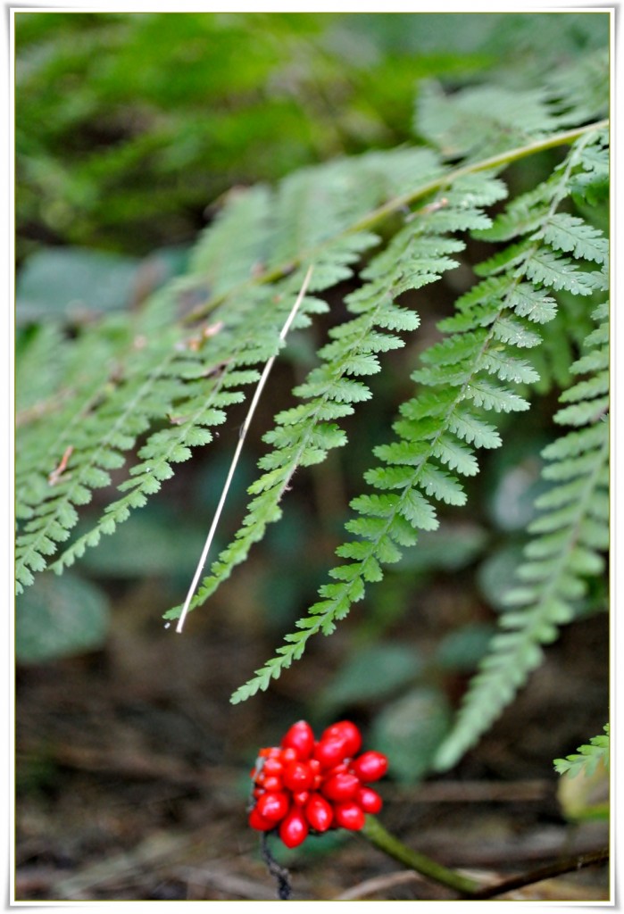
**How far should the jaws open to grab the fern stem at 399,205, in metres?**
Something like 0.003 m.

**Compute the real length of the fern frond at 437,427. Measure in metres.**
Probably 0.135 m.

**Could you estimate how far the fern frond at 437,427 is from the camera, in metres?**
I'd estimate 0.205 m.

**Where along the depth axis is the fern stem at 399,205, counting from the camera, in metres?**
Estimated at 0.266 m.

